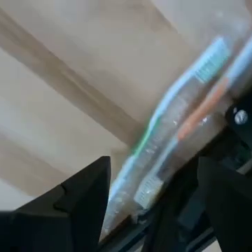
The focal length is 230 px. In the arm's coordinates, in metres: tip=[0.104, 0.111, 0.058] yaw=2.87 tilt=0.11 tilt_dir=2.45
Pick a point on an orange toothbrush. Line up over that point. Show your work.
Orange toothbrush: pixel (203, 109)
Where the gripper would land: (138, 115)
Gap right in the picture ≈ 0.047 m
Gap up in the picture ≈ 0.005 m
Picture right, in the arm's axes = (cos(yaw), sin(yaw)) = (cos(2.87), sin(2.87)) = (-0.963, 0.268)
Picture up, in the arm's axes = (-sin(yaw), cos(yaw)) = (-0.268, -0.963)
Move = gap right × picture right + gap up × picture up = 0.047 × (-0.963, 0.268) + 0.005 × (-0.268, -0.963) = (-0.047, 0.008) m
Target = tip + move = (0.104, 0.111) + (-0.047, 0.008) = (0.057, 0.119) m
Distance to move = √((-0.047)² + 0.008²) = 0.048 m
Lined up before the move (within 0.02 m)? 0.048 ≥ 0.02, so no
